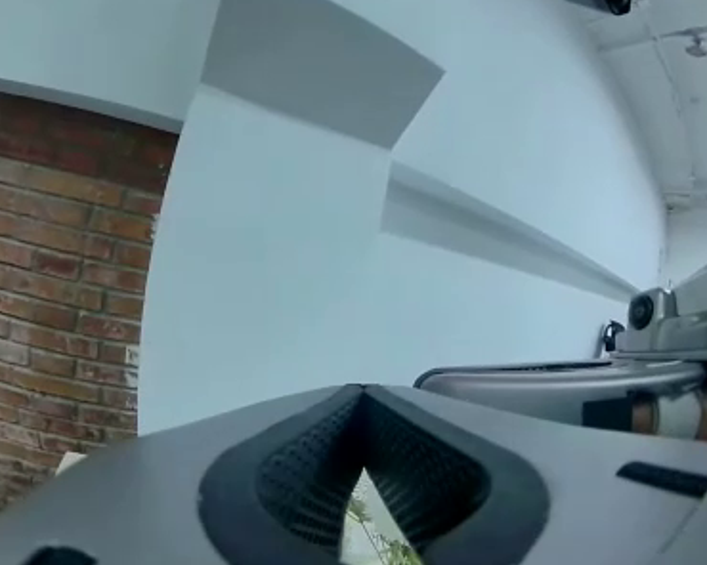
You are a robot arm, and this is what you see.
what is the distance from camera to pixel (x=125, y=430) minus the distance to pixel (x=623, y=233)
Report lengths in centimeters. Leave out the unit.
-89.8
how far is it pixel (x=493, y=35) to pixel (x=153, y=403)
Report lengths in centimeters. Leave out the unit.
128.5
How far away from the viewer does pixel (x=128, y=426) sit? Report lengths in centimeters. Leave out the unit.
53.1
